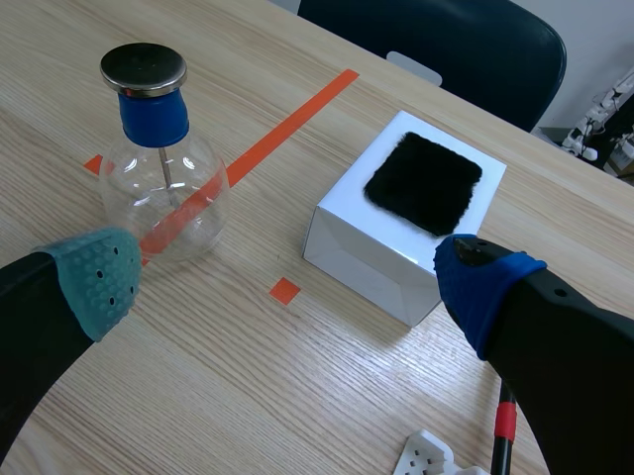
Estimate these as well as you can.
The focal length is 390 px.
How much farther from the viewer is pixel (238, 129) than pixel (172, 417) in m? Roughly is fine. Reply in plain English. Along the optical axis, pixel (238, 129) is offset behind pixel (172, 417) by 0.17 m.
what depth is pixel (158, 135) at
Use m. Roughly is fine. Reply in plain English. From the lens, pixel (158, 135) is about 0.24 m away.
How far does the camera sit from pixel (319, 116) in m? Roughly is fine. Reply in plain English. The camera's distance to pixel (319, 116) comes out to 0.47 m.
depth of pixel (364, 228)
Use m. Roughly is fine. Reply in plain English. The camera depth at pixel (364, 228) is 0.29 m.
